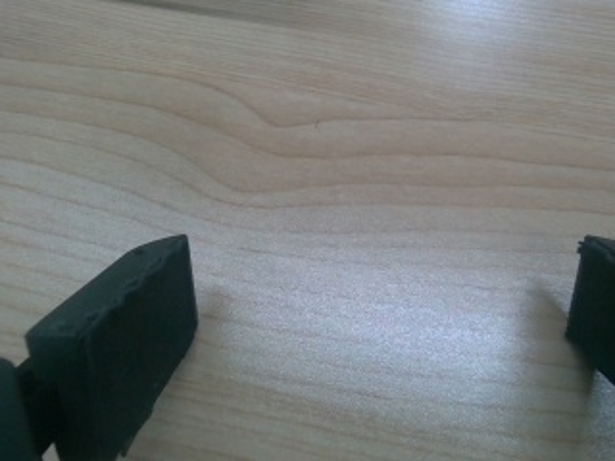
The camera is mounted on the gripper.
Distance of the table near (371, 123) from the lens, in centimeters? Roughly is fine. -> 13 cm
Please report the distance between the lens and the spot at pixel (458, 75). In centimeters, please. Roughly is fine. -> 13 cm
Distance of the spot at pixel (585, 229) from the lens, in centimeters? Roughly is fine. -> 11 cm
